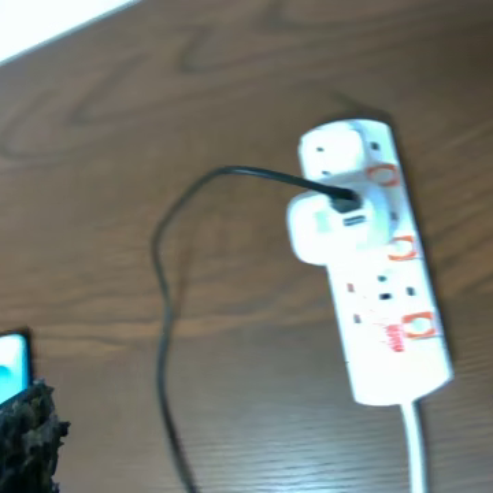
How far forward is the phone near (2, 349), measured from the fingertips along where the gripper points? Use centimetres. Answer in a sentence.
Answer: The approach depth from the fingertips to the phone near (2, 349) is about 29.0cm.
Is the tool tip left of the phone near (2, 349)? (yes/no)
Answer: No
